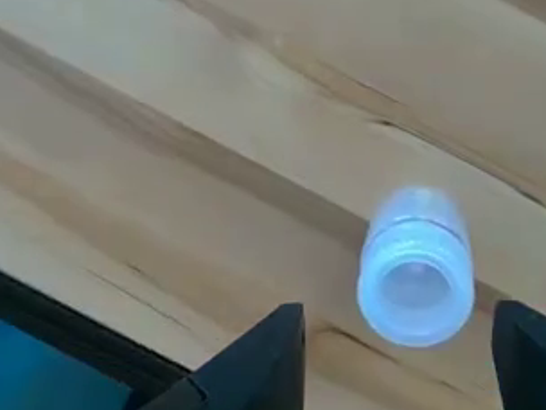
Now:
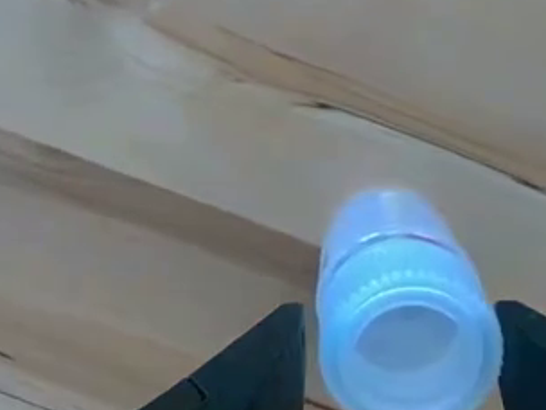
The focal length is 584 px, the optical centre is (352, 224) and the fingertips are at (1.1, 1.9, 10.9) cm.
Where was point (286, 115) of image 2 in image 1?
[359, 127]
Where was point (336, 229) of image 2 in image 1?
[381, 210]
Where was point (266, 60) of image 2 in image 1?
[351, 87]
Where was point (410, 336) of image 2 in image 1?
[414, 279]
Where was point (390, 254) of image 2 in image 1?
[413, 230]
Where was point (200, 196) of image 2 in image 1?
[290, 176]
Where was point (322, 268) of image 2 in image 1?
[367, 235]
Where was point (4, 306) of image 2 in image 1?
[147, 237]
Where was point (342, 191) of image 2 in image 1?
[389, 184]
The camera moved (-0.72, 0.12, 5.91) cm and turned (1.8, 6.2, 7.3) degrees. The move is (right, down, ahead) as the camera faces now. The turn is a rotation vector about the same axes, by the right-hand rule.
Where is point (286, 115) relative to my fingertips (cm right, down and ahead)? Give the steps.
Match in image 1: (359, 127)
Lens distortion: small
With the camera's turn undone = (359, 127) rotated by (-1.8, -6.2, -7.3) degrees = (285, 149)
Shift in y = 149 - 115 = 34 px
Pixels from centre = 149 - 224 = -75 px
Depth = (focal length · move down - pixels from centre · move ahead) / shift = (584 · 0.12 - (-75) · 5.91) / 34 = (70.08 - (-443.25)) / 34 = 513.33 / 34 = 15.1 cm
Right of the camera = (x - centre x) · depth / focal length = (286 - 352) · 15.1 / 584 = -1.7 cm
Down from the camera = (y - centre y) · depth / focal length = (115 - 224) · 15.1 / 584 = -2.8 cm
Offset = (right, down, depth) - fingertips = (-1.7, -2.8, 15.1) - (1.1, 1.9, 10.9) = (-2.8, -4.7, 4.2) cm
Between the fingers? no
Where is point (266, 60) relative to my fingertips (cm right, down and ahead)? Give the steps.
Match in image 1: (351, 87)
Lens distortion: small
With the camera's turn undone = (351, 87) rotated by (-1.8, -6.2, -7.3) degrees = (272, 110)
Shift in y = 110 - 60 = 50 px
Pixels from centre = 110 - 224 = -114 px
Depth = (focal length · move down - pixels from centre · move ahead) / shift = (584 · 0.12 - (-114) · 5.91) / 50 = (70.08 - (-673.74)) / 50 = 743.82 / 50 = 14.9 cm
Right of the camera = (x - centre x) · depth / focal length = (266 - 352) · 14.9 / 584 = -2.2 cm
Down from the camera = (y - centre y) · depth / focal length = (60 - 224) · 14.9 / 584 = -4.2 cm
Offset = (right, down, depth) - fingertips = (-2.2, -4.2, 14.9) - (1.1, 1.9, 10.9) = (-3.3, -6.1, 4.0) cm
Between the fingers? no
